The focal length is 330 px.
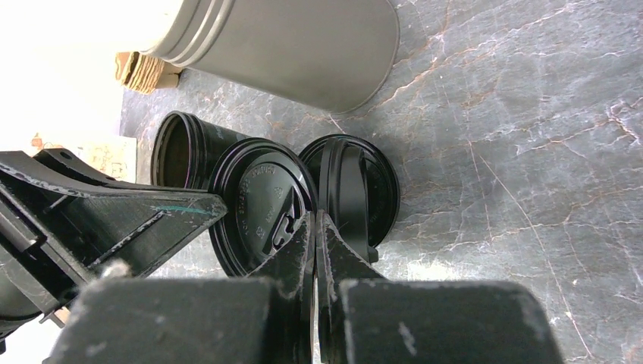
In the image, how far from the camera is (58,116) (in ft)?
2.50

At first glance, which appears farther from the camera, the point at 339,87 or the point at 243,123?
the point at 243,123

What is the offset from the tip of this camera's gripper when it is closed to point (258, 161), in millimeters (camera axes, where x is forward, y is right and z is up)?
(41, -34, 30)

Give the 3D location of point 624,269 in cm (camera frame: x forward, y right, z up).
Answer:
(15.4, 14.4, -4.1)

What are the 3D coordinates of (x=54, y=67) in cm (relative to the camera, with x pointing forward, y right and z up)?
(75.2, -61.3, 26.9)

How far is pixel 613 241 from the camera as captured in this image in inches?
6.18

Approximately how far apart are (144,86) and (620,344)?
1.928ft

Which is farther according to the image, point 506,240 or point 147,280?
point 506,240

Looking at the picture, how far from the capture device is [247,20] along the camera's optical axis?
0.560ft

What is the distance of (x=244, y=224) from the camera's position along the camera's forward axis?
20.7 cm

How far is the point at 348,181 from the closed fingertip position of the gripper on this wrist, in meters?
0.03

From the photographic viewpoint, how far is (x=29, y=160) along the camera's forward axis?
0.18 m

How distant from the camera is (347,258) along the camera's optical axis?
0.09 meters

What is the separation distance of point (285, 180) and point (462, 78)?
13.6cm

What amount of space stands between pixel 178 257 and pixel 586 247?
1.619 feet

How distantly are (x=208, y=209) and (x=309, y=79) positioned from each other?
0.357ft

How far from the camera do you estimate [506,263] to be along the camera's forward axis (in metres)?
0.19

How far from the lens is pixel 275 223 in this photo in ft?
0.60

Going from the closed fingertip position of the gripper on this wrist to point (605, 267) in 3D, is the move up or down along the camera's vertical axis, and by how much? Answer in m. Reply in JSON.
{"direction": "down", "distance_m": 0.024}

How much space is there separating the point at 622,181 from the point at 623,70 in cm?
5.4

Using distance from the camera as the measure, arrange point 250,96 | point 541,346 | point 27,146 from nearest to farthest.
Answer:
1. point 541,346
2. point 250,96
3. point 27,146

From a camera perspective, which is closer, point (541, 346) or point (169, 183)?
point (541, 346)

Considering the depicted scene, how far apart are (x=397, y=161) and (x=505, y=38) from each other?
0.10 m

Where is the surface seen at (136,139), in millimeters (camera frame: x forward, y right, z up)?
(684, -384, 92)

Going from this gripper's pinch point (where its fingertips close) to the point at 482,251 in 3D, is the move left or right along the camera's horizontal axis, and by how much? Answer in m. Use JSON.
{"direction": "right", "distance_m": 0.100}

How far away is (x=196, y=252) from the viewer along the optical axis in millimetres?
459

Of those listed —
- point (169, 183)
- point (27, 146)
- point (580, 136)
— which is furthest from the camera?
point (27, 146)
